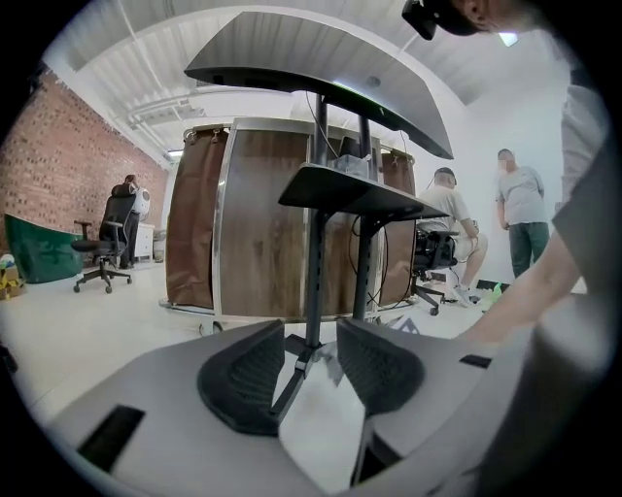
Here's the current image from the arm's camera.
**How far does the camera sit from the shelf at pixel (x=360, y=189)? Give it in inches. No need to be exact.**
10 inches.

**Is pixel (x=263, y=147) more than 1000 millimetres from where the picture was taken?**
No.

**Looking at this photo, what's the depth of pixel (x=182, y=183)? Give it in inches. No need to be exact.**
21 inches.

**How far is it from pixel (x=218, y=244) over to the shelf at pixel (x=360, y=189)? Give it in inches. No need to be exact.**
22 inches.

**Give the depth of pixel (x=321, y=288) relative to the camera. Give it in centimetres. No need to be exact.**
46 centimetres.

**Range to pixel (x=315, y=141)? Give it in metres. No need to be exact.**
0.47 metres.

